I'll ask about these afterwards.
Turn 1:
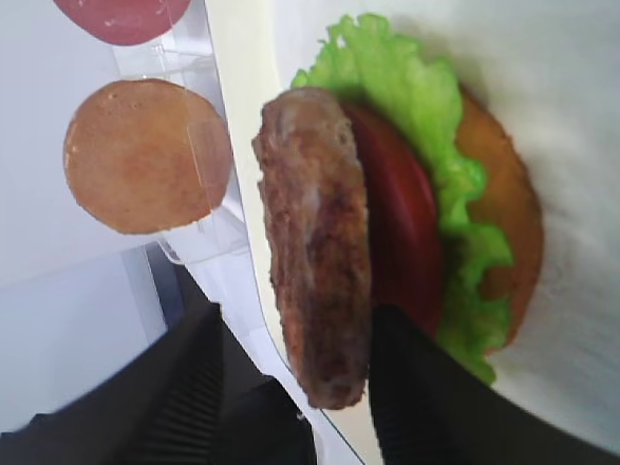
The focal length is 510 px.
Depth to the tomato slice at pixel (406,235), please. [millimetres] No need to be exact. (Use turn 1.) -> Its depth is about 124 millimeters.
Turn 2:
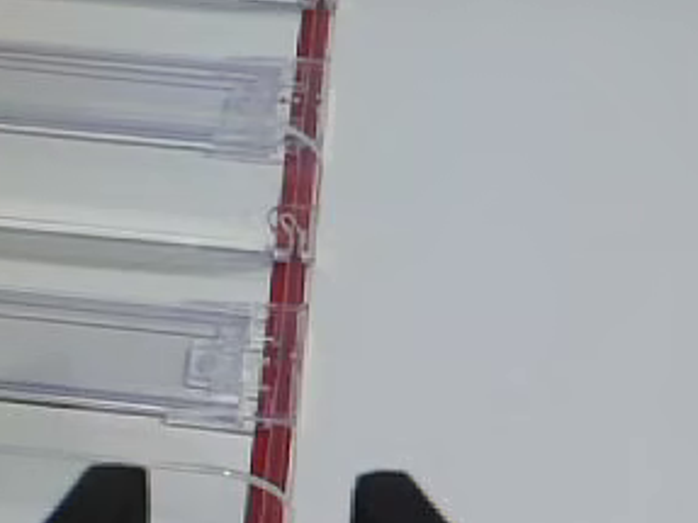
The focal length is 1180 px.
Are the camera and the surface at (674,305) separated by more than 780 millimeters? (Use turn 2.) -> nope
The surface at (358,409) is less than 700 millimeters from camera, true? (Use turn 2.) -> yep
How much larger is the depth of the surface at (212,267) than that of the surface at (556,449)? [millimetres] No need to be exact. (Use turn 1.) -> I'd say 448 millimeters.
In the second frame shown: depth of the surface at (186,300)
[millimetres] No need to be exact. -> It's about 346 millimeters away.
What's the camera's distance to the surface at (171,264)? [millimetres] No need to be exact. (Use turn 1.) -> 831 millimeters.
